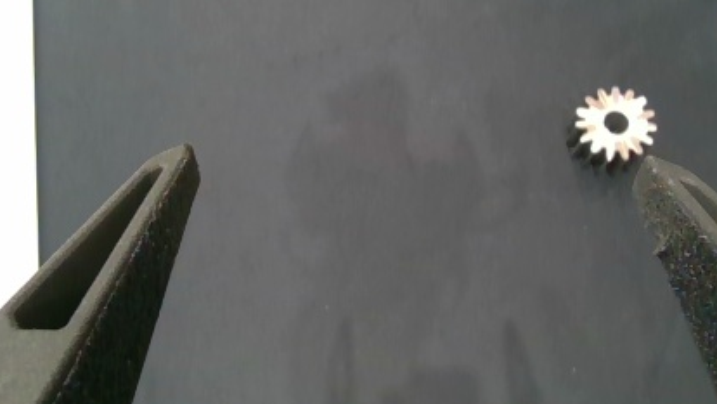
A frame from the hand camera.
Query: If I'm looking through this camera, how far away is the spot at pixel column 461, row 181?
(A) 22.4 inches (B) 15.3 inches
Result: (B) 15.3 inches
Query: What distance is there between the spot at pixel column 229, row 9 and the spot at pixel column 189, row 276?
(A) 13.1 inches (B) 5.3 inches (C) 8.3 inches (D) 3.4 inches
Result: (C) 8.3 inches
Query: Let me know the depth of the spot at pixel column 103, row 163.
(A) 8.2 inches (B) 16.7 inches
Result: (B) 16.7 inches
